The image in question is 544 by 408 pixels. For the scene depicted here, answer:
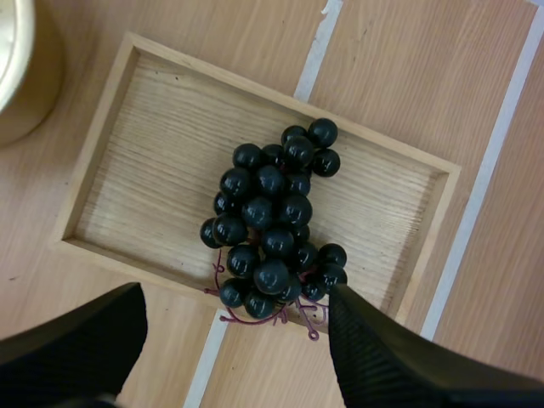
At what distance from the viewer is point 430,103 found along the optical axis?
266 millimetres

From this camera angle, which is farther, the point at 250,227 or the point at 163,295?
the point at 163,295

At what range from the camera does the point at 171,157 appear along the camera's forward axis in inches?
9.69

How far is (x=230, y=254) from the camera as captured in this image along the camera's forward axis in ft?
0.667

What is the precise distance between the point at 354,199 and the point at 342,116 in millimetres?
66

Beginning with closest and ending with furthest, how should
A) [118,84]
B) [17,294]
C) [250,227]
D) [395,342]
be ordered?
[395,342] < [250,227] < [118,84] < [17,294]

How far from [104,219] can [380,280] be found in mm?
217

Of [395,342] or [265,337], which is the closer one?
[395,342]

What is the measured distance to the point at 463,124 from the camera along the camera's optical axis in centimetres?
26.8

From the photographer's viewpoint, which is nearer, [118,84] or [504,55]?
[118,84]

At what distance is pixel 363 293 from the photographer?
0.260 meters

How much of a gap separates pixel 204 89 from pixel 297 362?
22.6 centimetres

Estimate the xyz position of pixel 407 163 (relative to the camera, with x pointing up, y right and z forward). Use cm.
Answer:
(3.4, 10.4, 25.6)

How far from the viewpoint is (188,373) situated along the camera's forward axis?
26.1cm

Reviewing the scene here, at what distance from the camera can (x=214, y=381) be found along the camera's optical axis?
0.262m

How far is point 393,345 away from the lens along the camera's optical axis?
0.232ft

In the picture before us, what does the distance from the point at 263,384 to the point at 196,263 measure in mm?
113

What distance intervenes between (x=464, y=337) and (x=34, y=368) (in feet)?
1.008

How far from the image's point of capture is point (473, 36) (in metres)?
0.265

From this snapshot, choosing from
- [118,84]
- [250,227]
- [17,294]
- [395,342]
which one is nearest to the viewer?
[395,342]

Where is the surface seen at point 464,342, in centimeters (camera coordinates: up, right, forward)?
(-11.5, 16.1, 27.6)

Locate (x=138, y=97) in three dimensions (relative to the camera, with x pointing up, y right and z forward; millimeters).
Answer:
(82, -100, 243)

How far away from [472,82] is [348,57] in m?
0.104
